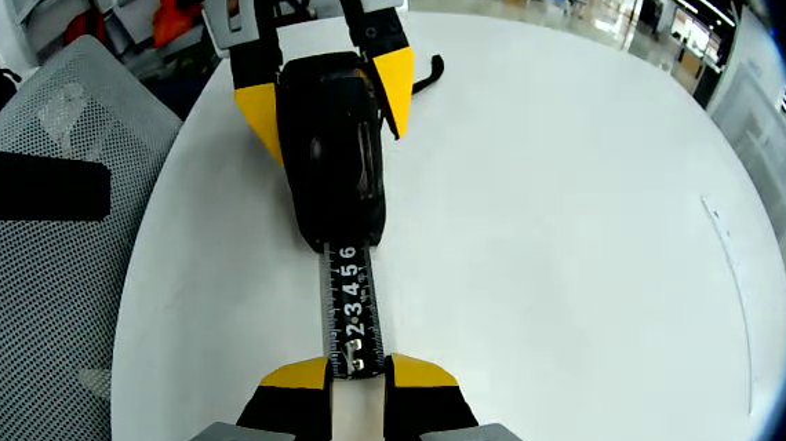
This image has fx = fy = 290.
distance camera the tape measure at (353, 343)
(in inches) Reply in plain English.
Measured from the camera, the tape measure at (353, 343) is 4.5in away.
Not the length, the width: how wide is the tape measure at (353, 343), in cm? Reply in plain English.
The estimated width of the tape measure at (353, 343) is 2.3cm.
